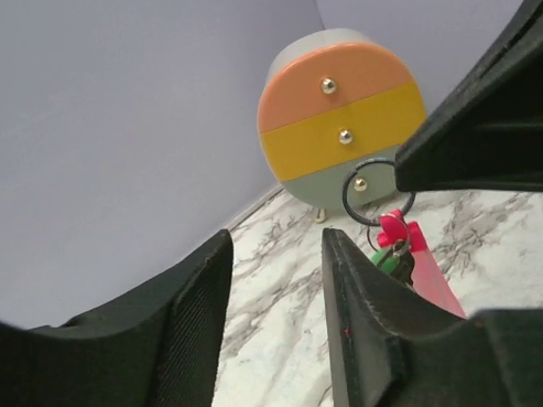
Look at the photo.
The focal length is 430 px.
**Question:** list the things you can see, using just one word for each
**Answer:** gripper, ring, knobs, surface, wall

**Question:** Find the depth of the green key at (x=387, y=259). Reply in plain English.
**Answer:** About 6.9 inches.

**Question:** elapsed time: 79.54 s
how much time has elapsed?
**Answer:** 79.54 seconds

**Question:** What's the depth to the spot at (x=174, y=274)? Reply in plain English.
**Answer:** Its depth is about 4.1 inches.

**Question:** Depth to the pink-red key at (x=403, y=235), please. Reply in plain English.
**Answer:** Somewhere near 7.0 inches.

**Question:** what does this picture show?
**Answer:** a black gripper is over a white marble-look surface, with a ring holding pink-red and green items and a round orange, yellow and green object with metal knobs behind it.

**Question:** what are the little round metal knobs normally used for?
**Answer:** they're normally used for pulling drawers open.

